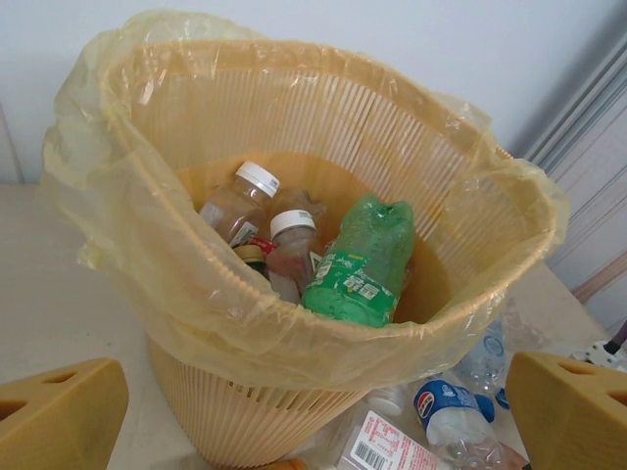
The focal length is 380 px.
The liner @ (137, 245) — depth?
140 millimeters
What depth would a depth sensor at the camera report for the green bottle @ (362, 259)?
260 millimeters
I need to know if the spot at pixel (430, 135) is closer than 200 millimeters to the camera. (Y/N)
N
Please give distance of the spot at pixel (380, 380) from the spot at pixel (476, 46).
642 millimeters
